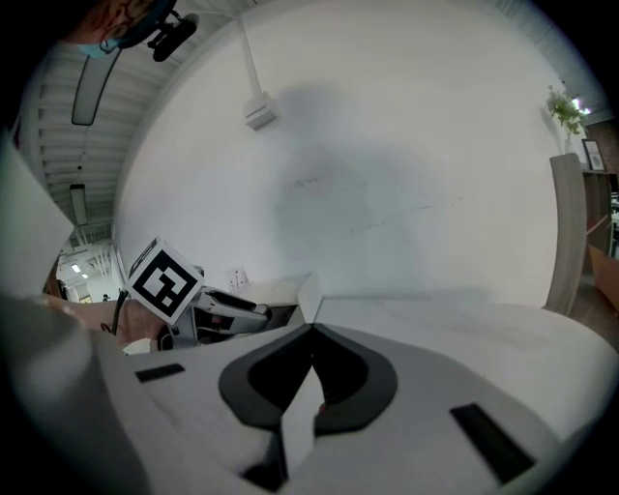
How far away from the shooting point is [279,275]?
16.89 inches

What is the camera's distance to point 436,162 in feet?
0.809

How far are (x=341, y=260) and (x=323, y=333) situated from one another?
28.6cm

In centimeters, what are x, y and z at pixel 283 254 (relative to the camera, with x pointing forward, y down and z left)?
(40.8, 1.5, 7.8)

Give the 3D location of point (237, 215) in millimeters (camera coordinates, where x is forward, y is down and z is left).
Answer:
(428, -109, 234)

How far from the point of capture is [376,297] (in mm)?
354

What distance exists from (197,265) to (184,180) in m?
0.379

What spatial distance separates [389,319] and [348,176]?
0.318 meters

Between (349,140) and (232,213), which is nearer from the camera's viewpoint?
(349,140)

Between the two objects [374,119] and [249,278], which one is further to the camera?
[249,278]

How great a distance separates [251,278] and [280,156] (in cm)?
38.7

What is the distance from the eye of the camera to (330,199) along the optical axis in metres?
0.340

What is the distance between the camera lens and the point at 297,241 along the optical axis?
0.388 meters

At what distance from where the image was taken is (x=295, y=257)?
400 millimetres

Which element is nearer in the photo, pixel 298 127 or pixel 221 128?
pixel 298 127

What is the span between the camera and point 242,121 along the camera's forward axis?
353mm

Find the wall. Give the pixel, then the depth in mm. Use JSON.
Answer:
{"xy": [387, 175], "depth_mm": 290}

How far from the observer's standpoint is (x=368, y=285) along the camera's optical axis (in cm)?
35.6
